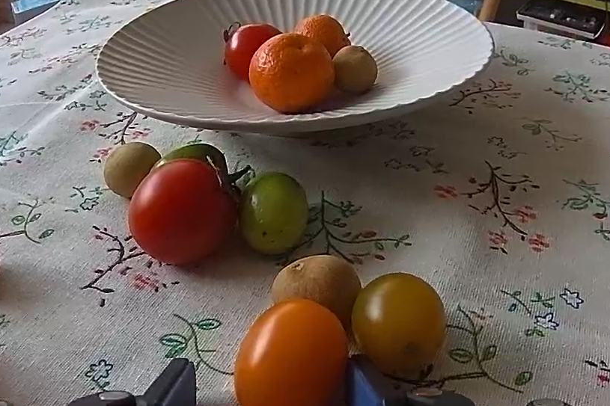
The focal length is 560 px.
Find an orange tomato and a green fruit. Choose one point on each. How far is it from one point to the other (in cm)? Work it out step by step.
Orange tomato: at (292, 355), depth: about 14.4 cm
Green fruit: at (275, 210), depth: about 20.4 cm
Difference in the image plane: about 4.1 cm
Depth difference = 20.4 - 14.4 = 6.0 cm
Straight-line distance = sqrt(difference in the image plane^2 + depth difference^2) = sqrt(4.1^2 + 6.0^2) = 7.3 cm
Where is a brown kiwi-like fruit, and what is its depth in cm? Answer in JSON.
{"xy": [329, 281], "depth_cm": 17.1}
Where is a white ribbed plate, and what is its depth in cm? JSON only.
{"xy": [162, 65], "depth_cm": 30.2}
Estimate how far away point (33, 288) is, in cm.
21.1
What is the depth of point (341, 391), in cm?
16.2
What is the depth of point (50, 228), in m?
0.239
